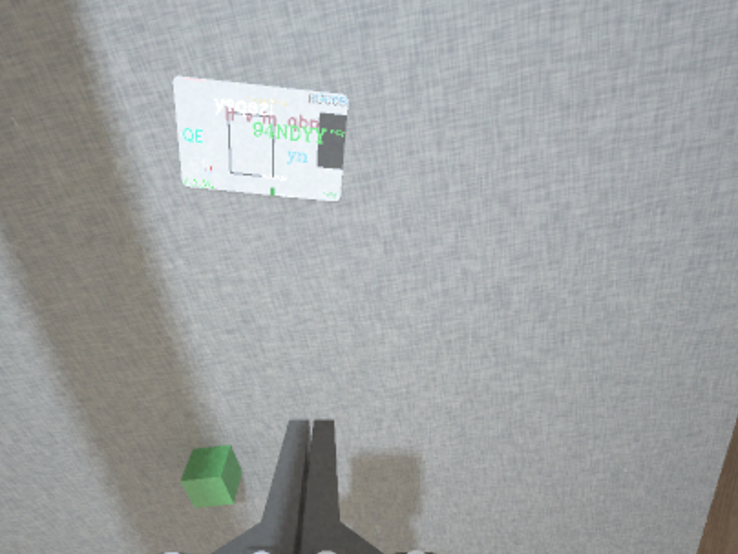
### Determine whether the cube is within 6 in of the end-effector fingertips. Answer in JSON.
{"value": false}

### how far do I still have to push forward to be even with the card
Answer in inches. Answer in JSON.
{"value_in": 6.9}

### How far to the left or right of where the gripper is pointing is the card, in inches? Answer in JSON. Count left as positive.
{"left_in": 1.5}

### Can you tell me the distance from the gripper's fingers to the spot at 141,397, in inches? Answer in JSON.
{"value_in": 10.5}

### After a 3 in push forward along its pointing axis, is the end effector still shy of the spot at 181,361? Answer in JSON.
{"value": true}

